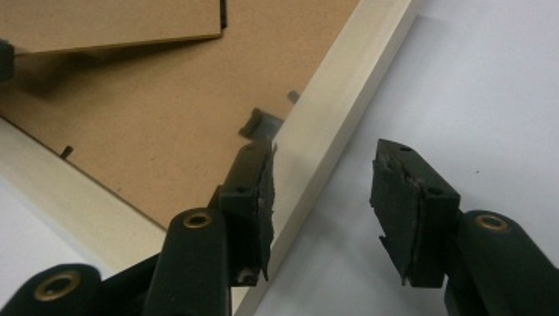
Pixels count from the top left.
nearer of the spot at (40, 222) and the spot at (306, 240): spot at (306, 240)
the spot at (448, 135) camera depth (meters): 0.145
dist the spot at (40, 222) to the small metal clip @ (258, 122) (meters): 0.126
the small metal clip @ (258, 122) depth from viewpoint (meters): 0.150
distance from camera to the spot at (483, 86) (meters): 0.153
